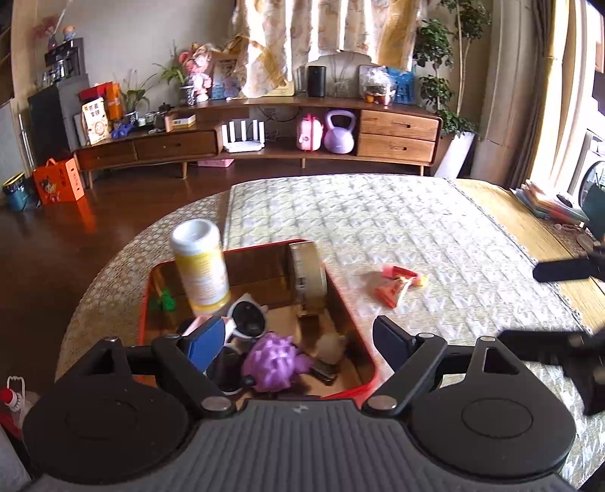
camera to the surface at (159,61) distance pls about 4.7 feet
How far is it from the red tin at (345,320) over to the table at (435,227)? about 1.0 feet
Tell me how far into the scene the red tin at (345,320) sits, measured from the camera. about 0.8 feet
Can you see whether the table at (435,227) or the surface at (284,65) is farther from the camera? the surface at (284,65)
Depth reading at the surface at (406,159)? about 5.3 feet
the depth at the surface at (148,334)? about 0.7 feet
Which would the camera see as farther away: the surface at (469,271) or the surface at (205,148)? the surface at (205,148)
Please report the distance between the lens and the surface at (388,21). about 4.1 feet
